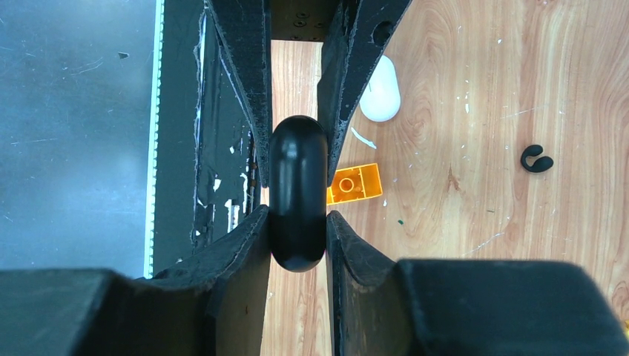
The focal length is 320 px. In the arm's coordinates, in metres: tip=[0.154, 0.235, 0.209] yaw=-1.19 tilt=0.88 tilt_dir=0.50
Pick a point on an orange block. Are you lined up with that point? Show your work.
Orange block: at (354, 184)
Spot straight below the gripper: (298, 214)
Gap right in the picture ≈ 0.023 m
Gap up in the picture ≈ 0.008 m
Picture right, in the arm's axes = (cos(yaw), sin(yaw)) = (cos(-1.19), sin(-1.19)) = (0.372, -0.928)
Picture up, in the arm's axes = (-sin(yaw), cos(yaw)) = (0.928, 0.372)
Move = gap right × picture right + gap up × picture up = 0.023 × (0.372, -0.928) + 0.008 × (0.928, 0.372) = (0.016, -0.018) m
New position = tip + move = (0.154, 0.235) + (0.016, -0.018) = (0.170, 0.217) m
Length of the move = √(0.016² + (-0.018)²) = 0.024 m
Lined up (within 0.02 m)? 0.024 ≥ 0.02, so no
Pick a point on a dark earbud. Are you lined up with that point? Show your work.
Dark earbud: at (537, 159)
Spot straight below the gripper: (298, 214)
Gap right in the picture ≈ 0.196 m
Gap up in the picture ≈ 0.030 m
Picture right, in the arm's axes = (cos(yaw), sin(yaw)) = (cos(-1.19), sin(-1.19)) = (0.372, -0.928)
Picture up, in the arm's axes = (-sin(yaw), cos(yaw)) = (0.928, 0.372)
Move = gap right × picture right + gap up × picture up = 0.196 × (0.372, -0.928) + 0.030 × (0.928, 0.372) = (0.101, -0.171) m
New position = tip + move = (0.154, 0.235) + (0.101, -0.171) = (0.255, 0.064) m
Length of the move = √(0.101² + (-0.171)²) = 0.199 m
Lined up (within 0.02 m)? 0.199 ≥ 0.02, so no
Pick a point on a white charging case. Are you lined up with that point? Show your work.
White charging case: at (380, 89)
Spot straight below the gripper: (298, 214)
Gap right in the picture ≈ 0.047 m
Gap up in the picture ≈ 0.100 m
Picture right, in the arm's axes = (cos(yaw), sin(yaw)) = (cos(-1.19), sin(-1.19)) = (0.372, -0.928)
Picture up, in the arm's axes = (-sin(yaw), cos(yaw)) = (0.928, 0.372)
Move = gap right × picture right + gap up × picture up = 0.047 × (0.372, -0.928) + 0.100 × (0.928, 0.372) = (0.110, -0.006) m
New position = tip + move = (0.154, 0.235) + (0.110, -0.006) = (0.264, 0.229) m
Length of the move = √(0.110² + (-0.006)²) = 0.110 m
Lined up (within 0.02 m)? 0.110 ≥ 0.02, so no
